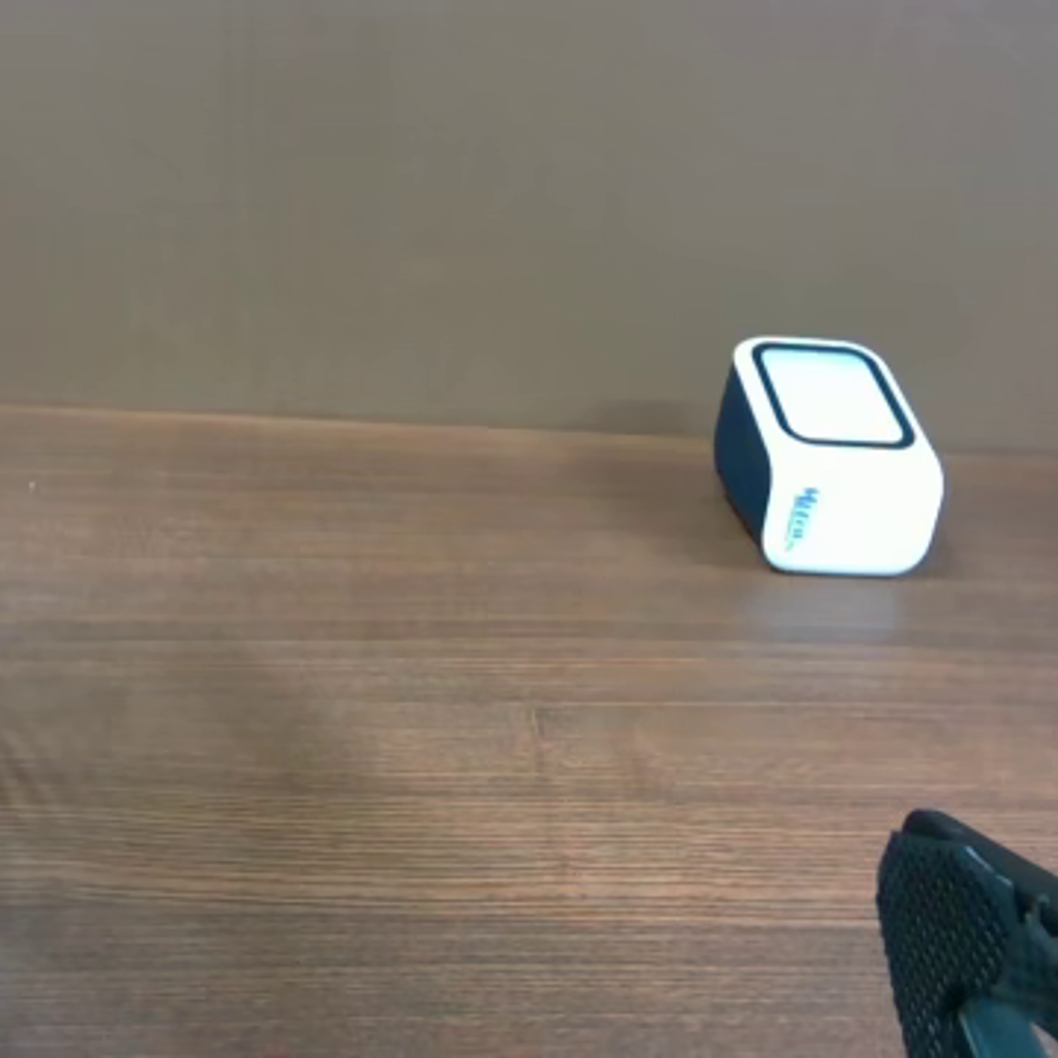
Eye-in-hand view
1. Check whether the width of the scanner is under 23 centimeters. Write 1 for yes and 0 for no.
1
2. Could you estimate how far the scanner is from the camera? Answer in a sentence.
I'd say 47.1 centimeters.
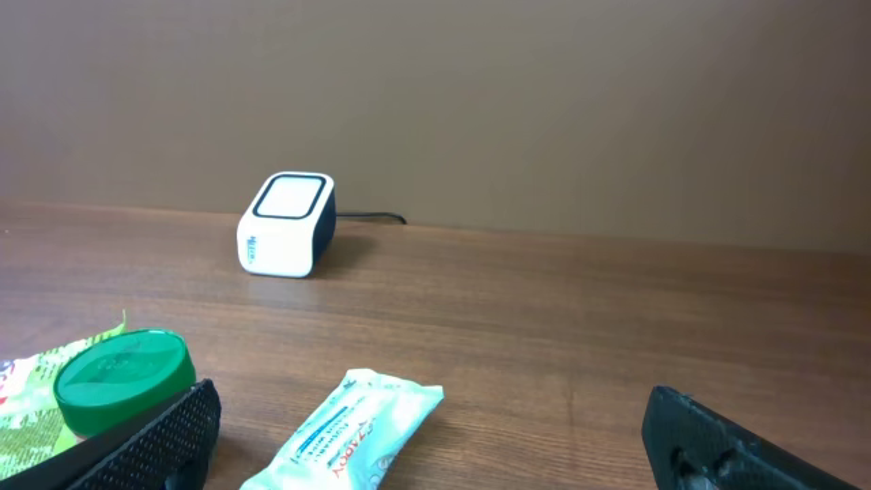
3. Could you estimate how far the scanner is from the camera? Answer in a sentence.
I'd say 49.0 centimeters.
